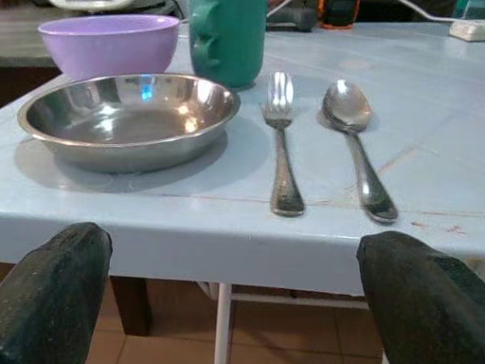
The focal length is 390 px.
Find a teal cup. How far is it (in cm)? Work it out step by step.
Position in the image: (225, 27)
Edge pixels: (189, 44), (263, 44)
Apparent size = 263 - 189 = 74 px
True size ≈ 7.2 cm
Distance = focal length × true size / apparent size = 390 × 7.2 / 74 = 37.9 cm
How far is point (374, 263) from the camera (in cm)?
9.4
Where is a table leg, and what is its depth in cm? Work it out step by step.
Position in the image: (129, 289)
Edge pixels: (119, 308), (148, 303)
Apparent size = √((148 - 119)² + (308 - 303)²) = 29 px
True size ≈ 7.3 cm
Distance = focal length × true size / apparent size = 390 × 7.3 / 29 = 98.2 cm
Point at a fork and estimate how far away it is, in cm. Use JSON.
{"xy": [287, 201], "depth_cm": 22.4}
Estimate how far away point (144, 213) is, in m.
0.218
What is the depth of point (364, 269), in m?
0.100
